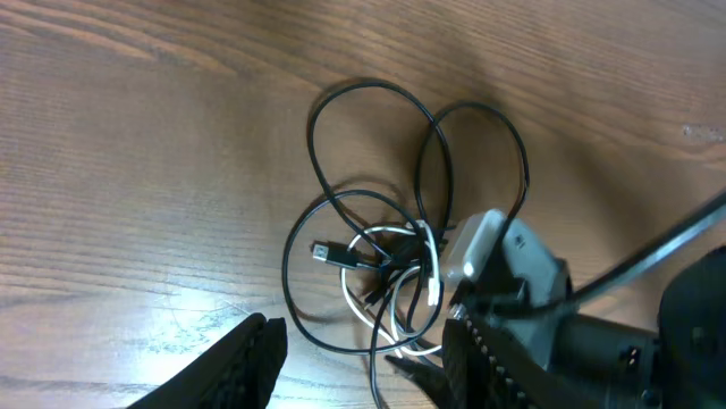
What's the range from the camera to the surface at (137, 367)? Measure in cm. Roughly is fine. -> roughly 28 centimetres
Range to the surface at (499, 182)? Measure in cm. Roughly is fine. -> roughly 39 centimetres
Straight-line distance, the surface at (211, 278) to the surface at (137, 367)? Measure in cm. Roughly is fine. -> roughly 8 centimetres
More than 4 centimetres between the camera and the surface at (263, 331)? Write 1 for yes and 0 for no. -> 1
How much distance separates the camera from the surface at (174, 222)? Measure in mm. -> roughly 288 millimetres
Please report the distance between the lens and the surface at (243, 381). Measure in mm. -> roughly 79 millimetres
